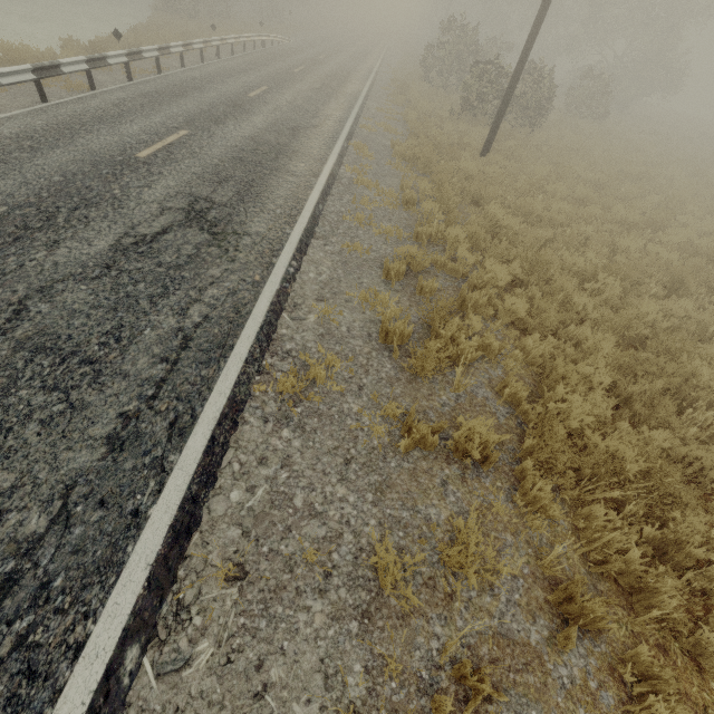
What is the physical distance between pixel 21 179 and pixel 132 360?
4.90m

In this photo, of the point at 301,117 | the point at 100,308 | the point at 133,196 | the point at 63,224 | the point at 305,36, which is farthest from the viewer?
the point at 305,36

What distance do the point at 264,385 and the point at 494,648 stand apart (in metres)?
3.06

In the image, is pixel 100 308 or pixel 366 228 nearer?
pixel 100 308

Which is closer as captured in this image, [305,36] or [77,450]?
[77,450]

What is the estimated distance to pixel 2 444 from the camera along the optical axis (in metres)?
2.92

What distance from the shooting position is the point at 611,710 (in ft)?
8.53

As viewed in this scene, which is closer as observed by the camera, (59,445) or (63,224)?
(59,445)

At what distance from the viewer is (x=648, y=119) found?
90.5ft

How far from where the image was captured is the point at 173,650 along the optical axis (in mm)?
2371

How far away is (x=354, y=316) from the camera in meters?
5.27

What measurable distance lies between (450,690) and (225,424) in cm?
276

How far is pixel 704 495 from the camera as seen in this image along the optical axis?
4258 mm

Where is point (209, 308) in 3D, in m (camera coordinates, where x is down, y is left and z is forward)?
(-0.62, 1.89, 4.56)

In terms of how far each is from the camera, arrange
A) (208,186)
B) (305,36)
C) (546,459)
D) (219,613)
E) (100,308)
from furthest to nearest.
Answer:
(305,36)
(208,186)
(100,308)
(546,459)
(219,613)

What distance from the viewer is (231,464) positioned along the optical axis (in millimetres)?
3328

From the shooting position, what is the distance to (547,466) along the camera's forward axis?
3.89 metres

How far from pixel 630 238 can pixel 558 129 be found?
51.4ft

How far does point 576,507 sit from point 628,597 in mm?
819

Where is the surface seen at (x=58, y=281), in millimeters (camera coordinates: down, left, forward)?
(-916, 3631, 4344)

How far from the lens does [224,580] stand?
2.70m

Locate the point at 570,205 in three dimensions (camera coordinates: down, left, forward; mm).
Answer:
(-4208, -5947, 9938)

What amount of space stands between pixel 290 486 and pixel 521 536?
218 cm
